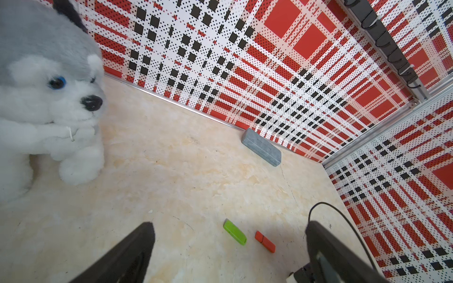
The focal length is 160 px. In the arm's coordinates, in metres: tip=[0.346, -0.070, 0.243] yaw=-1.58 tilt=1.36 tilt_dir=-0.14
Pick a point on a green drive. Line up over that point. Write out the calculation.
Green drive: at (234, 232)
Spot straight below the gripper: below the image
Gap right in the image: about 0.148 m
Gap up in the image: about 0.100 m
Image right, in the arm's axes = (cos(yaw), sin(yaw)) = (cos(-1.58), sin(-1.58)) = (-0.009, -1.000)
Image up, in the arm's axes = (-sin(yaw), cos(yaw)) = (1.000, -0.009)
Move = gap right * image right + gap up * image up = 0.148 * (-0.009, -1.000) + 0.100 * (1.000, -0.009) = (0.099, -0.149) m
New position = tip + move = (0.346, -0.070) + (0.099, -0.149) = (0.445, -0.219) m
Distance to move = sqrt(0.099^2 + (-0.149)^2) = 0.179 m
Already lined up (within 0.02 m)? 0.179 >= 0.02, so no
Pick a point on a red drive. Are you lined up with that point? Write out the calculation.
Red drive: at (265, 241)
Spot straight below the gripper: below the image
Gap right in the image: about 0.232 m
Gap up in the image: about 0.097 m
Image right, in the arm's axes = (cos(yaw), sin(yaw)) = (cos(-1.58), sin(-1.58)) = (-0.009, -1.000)
Image up, in the arm's axes = (-sin(yaw), cos(yaw)) = (1.000, -0.009)
Move = gap right * image right + gap up * image up = 0.232 * (-0.009, -1.000) + 0.097 * (1.000, -0.009) = (0.095, -0.233) m
New position = tip + move = (0.346, -0.070) + (0.095, -0.233) = (0.441, -0.303) m
Distance to move = sqrt(0.095^2 + (-0.233)^2) = 0.252 m
Lined up (within 0.02 m)? 0.252 >= 0.02, so no
